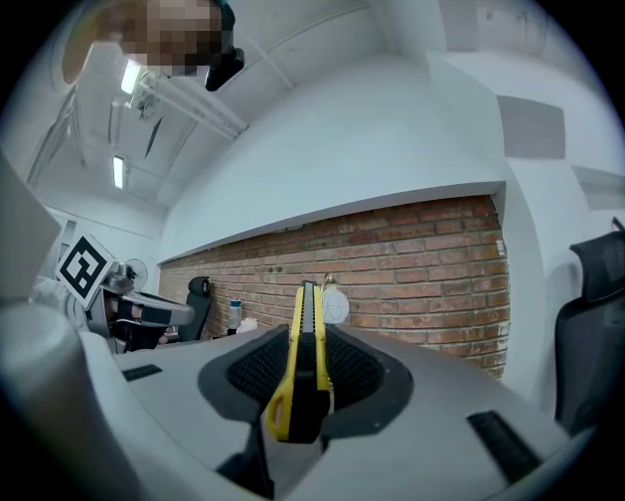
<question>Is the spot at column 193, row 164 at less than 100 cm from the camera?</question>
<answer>No.</answer>
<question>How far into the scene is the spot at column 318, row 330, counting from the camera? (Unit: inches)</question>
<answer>Around 4.5 in.</answer>
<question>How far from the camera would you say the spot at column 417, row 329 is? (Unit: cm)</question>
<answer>Around 45.7 cm.</answer>
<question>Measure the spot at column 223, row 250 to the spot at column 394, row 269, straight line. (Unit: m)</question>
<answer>Around 1.293 m.</answer>
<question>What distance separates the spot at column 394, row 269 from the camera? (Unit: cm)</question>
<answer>Around 55.1 cm.</answer>
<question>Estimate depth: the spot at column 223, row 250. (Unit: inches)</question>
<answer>Around 47.4 in.</answer>
